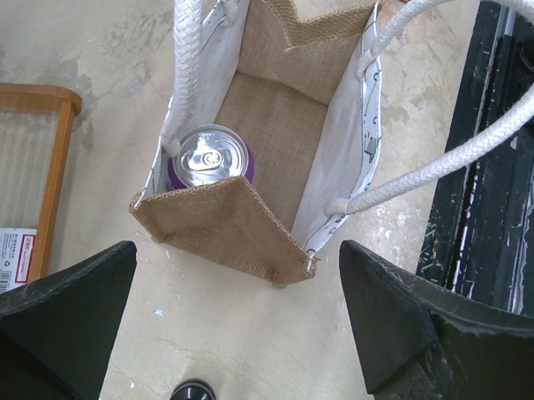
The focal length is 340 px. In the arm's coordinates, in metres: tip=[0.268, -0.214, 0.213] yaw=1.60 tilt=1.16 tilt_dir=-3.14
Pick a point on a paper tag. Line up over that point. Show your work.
Paper tag: at (13, 243)
Going straight down, the gripper lands at: (235, 281)
Error right in the image ≈ -0.200 m
Error up in the image ≈ 0.031 m
Image right, in the arm's axes = (cos(yaw), sin(yaw)) = (cos(1.60), sin(1.60)) = (-0.029, 1.000)
Image up, in the arm's axes = (-sin(yaw), cos(yaw)) = (-1.000, -0.029)
Move = error right * image right + error up * image up = -0.200 * (-0.029, 1.000) + 0.031 * (-1.000, -0.029) = (-0.025, -0.201) m
Target = tip + move = (0.268, -0.214) + (-0.025, -0.201) = (0.243, -0.415) m
Length of the move = sqrt((-0.025)^2 + (-0.201)^2) = 0.203 m
Lined up before moving (within 0.02 m)? 0.203 >= 0.02, so no
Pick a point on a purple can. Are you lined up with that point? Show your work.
Purple can: at (213, 155)
Going straight down, the gripper lands at: (235, 281)
Error right in the image ≈ -0.018 m
Error up in the image ≈ 0.081 m
Image right, in the arm's axes = (cos(yaw), sin(yaw)) = (cos(1.60), sin(1.60)) = (-0.029, 1.000)
Image up, in the arm's axes = (-sin(yaw), cos(yaw)) = (-1.000, -0.029)
Move = error right * image right + error up * image up = -0.018 * (-0.029, 1.000) + 0.081 * (-1.000, -0.029) = (-0.080, -0.020) m
Target = tip + move = (0.268, -0.214) + (-0.080, -0.020) = (0.188, -0.234) m
Length of the move = sqrt((-0.080)^2 + (-0.020)^2) = 0.082 m
Lined up (within 0.02 m)? 0.082 >= 0.02, so no
